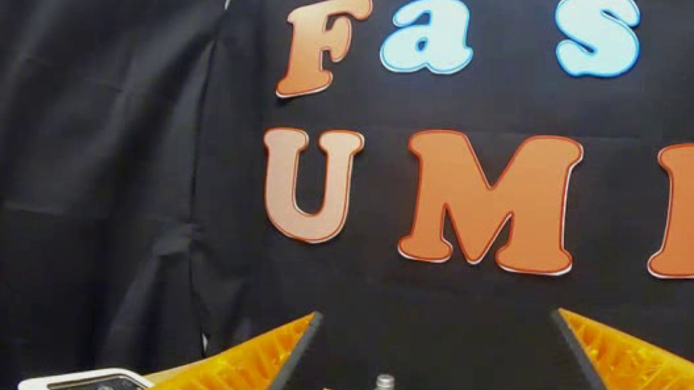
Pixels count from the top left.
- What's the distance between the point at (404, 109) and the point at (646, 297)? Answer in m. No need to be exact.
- About 0.73 m.
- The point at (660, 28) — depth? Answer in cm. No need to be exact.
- About 72 cm.
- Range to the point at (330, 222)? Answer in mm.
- About 1065 mm.
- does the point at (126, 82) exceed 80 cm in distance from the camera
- Yes.
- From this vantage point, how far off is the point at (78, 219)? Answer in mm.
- About 1012 mm.
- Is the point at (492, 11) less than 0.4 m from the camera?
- No.
